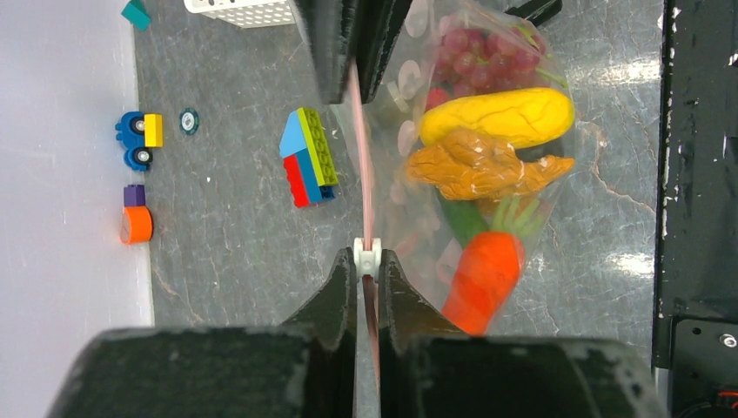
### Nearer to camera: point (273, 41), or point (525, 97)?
point (525, 97)

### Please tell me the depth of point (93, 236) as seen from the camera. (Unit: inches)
23.0 inches

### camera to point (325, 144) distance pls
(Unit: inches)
18.2 inches

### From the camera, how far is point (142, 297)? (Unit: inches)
25.3 inches

